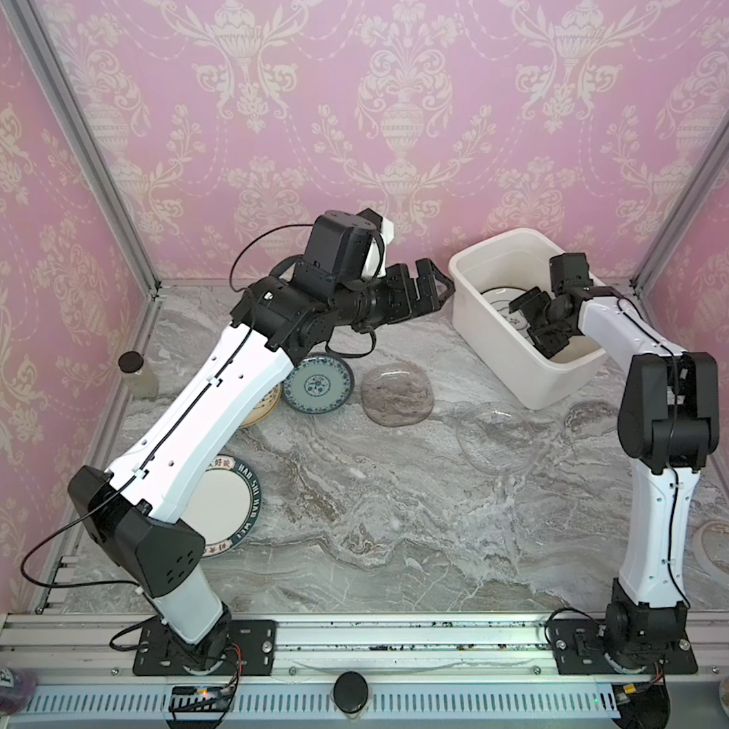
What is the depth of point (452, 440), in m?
0.973
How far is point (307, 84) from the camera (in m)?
0.905
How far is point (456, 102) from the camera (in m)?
0.931
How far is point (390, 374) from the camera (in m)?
1.070
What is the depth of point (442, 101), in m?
0.928
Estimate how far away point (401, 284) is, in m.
0.607
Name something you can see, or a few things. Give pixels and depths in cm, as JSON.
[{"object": "white plate green lettered rim", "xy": [227, 485], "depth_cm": 91.0}, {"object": "clear glass oval plate", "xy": [401, 394], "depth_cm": 104.5}, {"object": "glass jar with black lid", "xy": [142, 384], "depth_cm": 98.3}]
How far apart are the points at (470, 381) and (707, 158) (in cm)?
63.1
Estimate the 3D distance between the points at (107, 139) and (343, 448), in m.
0.748
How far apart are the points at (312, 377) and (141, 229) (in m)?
0.524
